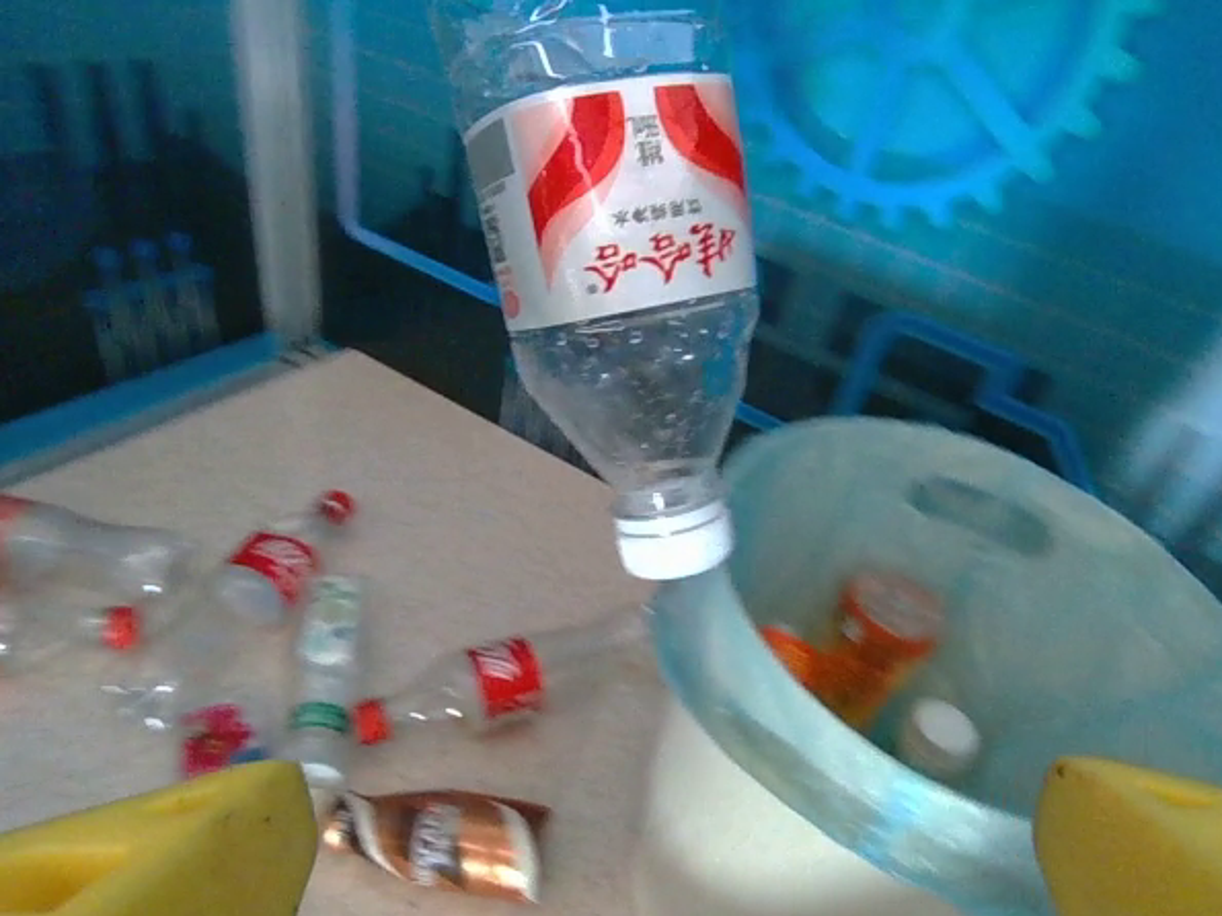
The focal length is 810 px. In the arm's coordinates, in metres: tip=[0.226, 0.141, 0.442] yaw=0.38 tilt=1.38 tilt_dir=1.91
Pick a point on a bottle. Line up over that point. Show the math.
Bottle: pixel (596, 111)
Spot straight below the gripper: below the picture
Error right in the picture ≈ -0.024 m
Error up in the picture ≈ 0.131 m
Picture right, in the arm's axes = (cos(yaw), sin(yaw)) = (cos(0.38), sin(0.38)) = (0.929, 0.371)
Picture up, in the arm's axes = (-sin(yaw), cos(yaw)) = (-0.371, 0.929)
Move = error right × picture right + error up × picture up = -0.024 × (0.929, 0.371) + 0.131 × (-0.371, 0.929) = (-0.071, 0.113) m
Goal = tip + move = (0.226, 0.141) + (-0.071, 0.113) = (0.155, 0.254) m
Length of the move = √((-0.071)² + 0.113²) = 0.133 m
Lined up to begin with (within 0.02 m)? 0.133 ≥ 0.02, so no
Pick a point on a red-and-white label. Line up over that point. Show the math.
Red-and-white label: pixel (608, 183)
Spot straight below the gripper: below the picture
Error right in the picture ≈ -0.020 m
Error up in the picture ≈ 0.126 m
Picture right, in the arm's axes = (cos(yaw), sin(yaw)) = (cos(0.38), sin(0.38)) = (0.929, 0.371)
Picture up, in the arm's axes = (-sin(yaw), cos(yaw)) = (-0.371, 0.929)
Move = error right × picture right + error up × picture up = -0.020 × (0.929, 0.371) + 0.126 × (-0.371, 0.929) = (-0.065, 0.110) m
Goal = tip + move = (0.226, 0.141) + (-0.065, 0.110) = (0.161, 0.251) m
Length of the move = √((-0.065)² + 0.110²) = 0.128 m
Lined up to begin with (within 0.02 m)? 0.128 ≥ 0.02, so no
